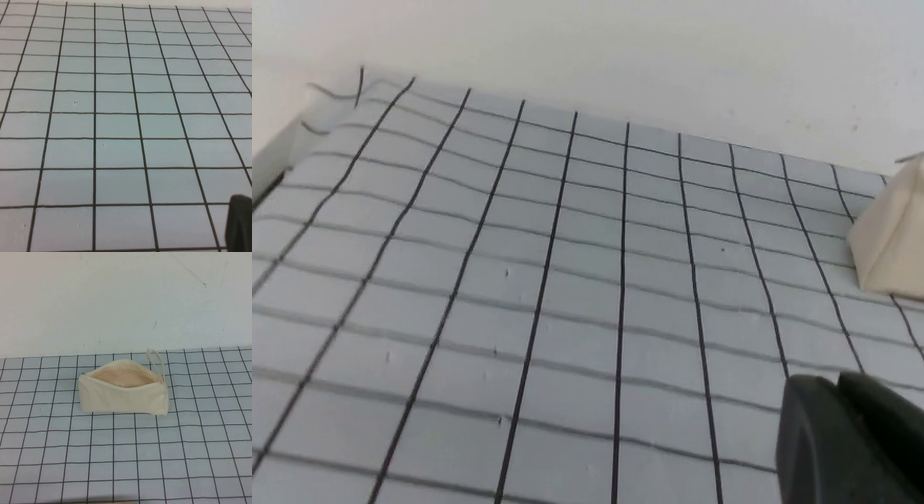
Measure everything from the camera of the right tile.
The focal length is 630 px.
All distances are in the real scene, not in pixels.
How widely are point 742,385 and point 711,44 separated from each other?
13.16 inches

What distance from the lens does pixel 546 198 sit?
46.9 centimetres

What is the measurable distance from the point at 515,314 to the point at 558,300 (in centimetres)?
3.0

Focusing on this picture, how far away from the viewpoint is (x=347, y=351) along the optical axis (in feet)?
1.009

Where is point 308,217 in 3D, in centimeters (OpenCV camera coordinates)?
(-16.9, -2.6, 39.1)

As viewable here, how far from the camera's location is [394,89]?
0.573 m

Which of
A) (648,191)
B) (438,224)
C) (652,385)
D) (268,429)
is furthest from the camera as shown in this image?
(648,191)

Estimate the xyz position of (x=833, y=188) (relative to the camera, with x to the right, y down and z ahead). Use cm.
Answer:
(22.6, -6.6, 58.0)

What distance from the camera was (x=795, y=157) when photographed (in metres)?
0.619

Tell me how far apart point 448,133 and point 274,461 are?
0.328 meters

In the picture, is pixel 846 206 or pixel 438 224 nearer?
pixel 438 224

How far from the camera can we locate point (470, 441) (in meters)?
0.279

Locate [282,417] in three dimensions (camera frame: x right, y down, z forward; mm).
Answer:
(-127, 66, 270)

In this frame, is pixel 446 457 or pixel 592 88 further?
pixel 592 88

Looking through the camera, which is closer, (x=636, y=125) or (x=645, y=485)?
(x=645, y=485)

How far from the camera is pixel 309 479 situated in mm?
249

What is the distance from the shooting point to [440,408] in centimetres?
29.0

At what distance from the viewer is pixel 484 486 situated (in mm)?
262

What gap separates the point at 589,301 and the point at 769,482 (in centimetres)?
14.0

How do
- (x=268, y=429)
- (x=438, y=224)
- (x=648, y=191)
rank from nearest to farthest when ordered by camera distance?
1. (x=268, y=429)
2. (x=438, y=224)
3. (x=648, y=191)

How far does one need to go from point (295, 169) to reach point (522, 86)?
9.23 inches

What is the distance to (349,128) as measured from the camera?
1.631ft

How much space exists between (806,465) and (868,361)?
32.3 centimetres
